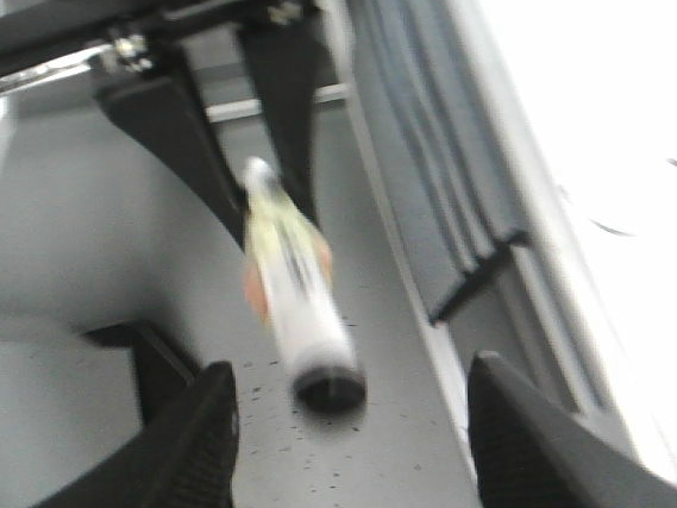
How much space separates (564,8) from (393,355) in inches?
33.48

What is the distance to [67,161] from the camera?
1.202 m

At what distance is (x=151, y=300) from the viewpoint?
1114mm

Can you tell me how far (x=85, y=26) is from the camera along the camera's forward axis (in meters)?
0.141

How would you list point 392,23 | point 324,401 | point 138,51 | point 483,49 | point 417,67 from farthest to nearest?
point 392,23 > point 417,67 > point 483,49 > point 138,51 > point 324,401

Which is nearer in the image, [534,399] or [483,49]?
[534,399]

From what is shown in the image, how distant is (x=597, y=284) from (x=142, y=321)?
3.070ft

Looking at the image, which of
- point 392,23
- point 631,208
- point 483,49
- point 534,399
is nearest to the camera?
point 534,399

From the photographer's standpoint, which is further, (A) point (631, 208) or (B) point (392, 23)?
(B) point (392, 23)

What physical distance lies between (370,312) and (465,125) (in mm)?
694

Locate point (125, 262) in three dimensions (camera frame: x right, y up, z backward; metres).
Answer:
(-0.408, -0.016, -1.137)

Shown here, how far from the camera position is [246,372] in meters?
1.079

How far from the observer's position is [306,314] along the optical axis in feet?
0.416

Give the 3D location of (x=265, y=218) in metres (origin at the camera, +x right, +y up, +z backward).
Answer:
(-0.020, 0.010, -0.164)

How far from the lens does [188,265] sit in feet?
3.753

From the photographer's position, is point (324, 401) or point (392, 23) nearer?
point (324, 401)

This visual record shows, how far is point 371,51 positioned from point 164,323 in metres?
0.676

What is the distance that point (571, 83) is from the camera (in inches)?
12.68

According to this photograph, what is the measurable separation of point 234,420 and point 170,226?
1109 millimetres

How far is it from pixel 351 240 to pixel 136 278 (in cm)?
42.1

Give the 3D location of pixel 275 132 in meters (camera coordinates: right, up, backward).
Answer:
(-0.018, 0.035, -0.169)

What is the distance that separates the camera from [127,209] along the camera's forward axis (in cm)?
117.6

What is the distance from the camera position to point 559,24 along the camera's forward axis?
0.327 meters
